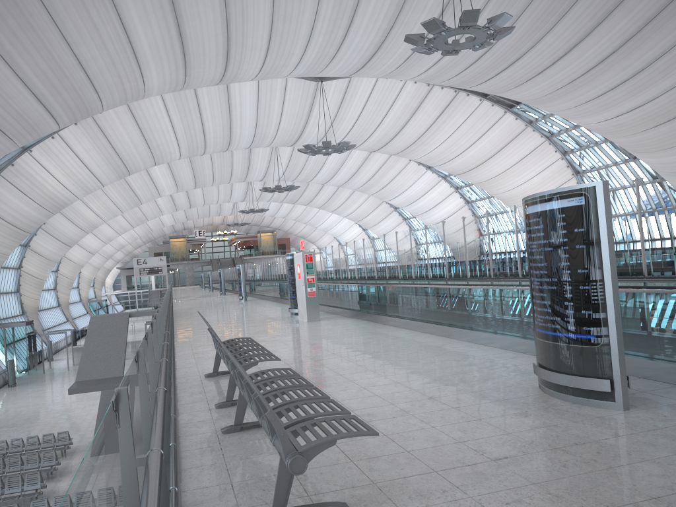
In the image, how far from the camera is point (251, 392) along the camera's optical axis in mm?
3871

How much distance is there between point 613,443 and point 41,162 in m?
40.3

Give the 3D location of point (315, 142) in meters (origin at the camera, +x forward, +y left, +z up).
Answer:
(49.28, 1.86, 9.31)

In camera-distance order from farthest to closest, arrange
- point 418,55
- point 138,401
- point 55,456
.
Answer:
point 418,55
point 55,456
point 138,401

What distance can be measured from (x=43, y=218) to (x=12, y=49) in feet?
78.1

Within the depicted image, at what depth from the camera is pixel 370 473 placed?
149 inches

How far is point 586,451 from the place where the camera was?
3.89 m

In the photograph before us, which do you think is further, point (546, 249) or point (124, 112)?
point (124, 112)

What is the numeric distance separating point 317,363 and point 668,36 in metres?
28.9

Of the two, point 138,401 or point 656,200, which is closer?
point 138,401

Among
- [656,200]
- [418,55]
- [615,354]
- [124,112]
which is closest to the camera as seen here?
[615,354]

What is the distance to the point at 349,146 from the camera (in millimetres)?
39337

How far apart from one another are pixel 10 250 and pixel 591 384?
45261 millimetres

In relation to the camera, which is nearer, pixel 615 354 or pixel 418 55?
pixel 615 354

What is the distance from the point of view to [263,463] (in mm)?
4185

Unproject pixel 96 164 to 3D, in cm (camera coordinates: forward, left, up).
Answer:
(4048, 1668, 619)

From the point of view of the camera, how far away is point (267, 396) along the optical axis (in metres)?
4.35

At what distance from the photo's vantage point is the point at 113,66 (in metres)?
24.5

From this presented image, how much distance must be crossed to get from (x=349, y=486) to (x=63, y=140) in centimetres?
3893

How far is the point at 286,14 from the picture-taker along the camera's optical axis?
25027mm

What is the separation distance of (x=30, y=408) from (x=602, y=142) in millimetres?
41666

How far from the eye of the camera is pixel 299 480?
379 centimetres

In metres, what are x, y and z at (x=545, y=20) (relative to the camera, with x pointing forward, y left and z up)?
(27.86, -9.88, 11.07)
